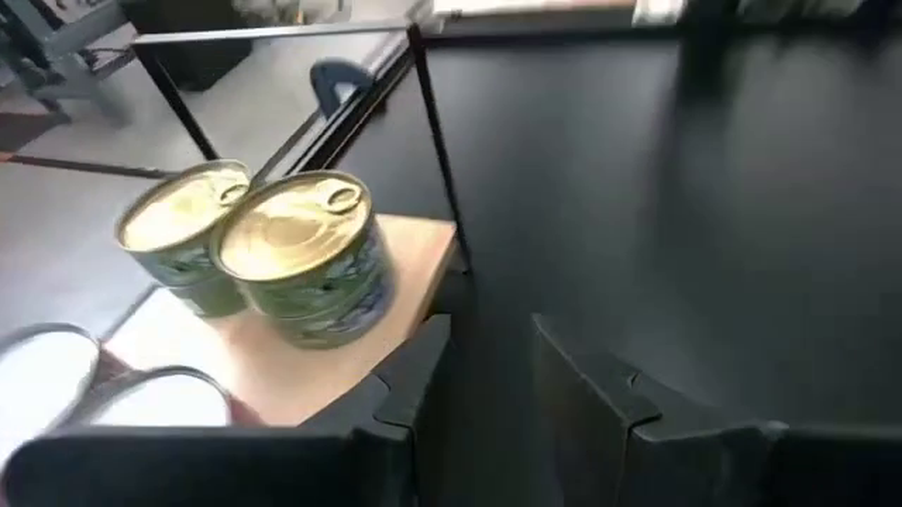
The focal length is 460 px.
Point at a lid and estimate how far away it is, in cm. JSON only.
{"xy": [299, 224], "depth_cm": 24.8}
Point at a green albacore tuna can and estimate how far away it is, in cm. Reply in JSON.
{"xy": [164, 227], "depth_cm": 27.2}
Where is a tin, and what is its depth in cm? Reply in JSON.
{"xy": [171, 396], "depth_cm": 19.3}
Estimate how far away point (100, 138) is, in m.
2.79
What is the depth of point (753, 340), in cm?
26.3
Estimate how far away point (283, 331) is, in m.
0.26
